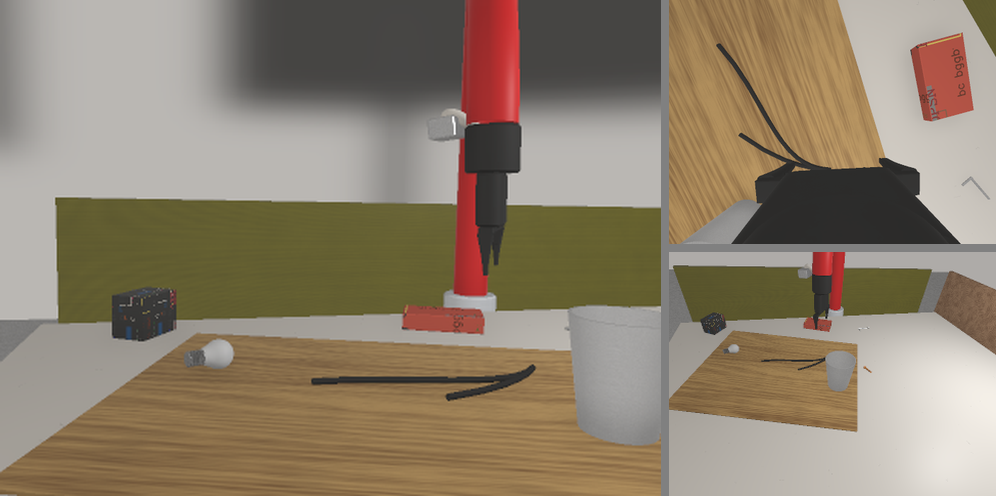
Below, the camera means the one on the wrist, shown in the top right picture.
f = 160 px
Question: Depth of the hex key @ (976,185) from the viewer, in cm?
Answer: ~26.7 centimeters

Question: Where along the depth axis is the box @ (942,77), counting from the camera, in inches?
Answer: ~9.0 inches

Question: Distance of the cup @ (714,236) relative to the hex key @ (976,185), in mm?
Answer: ~403 millimeters

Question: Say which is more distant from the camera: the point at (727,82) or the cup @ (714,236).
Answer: the point at (727,82)

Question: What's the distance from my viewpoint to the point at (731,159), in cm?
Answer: ~26.3 centimeters

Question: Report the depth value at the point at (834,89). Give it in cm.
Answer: ~25.1 centimeters

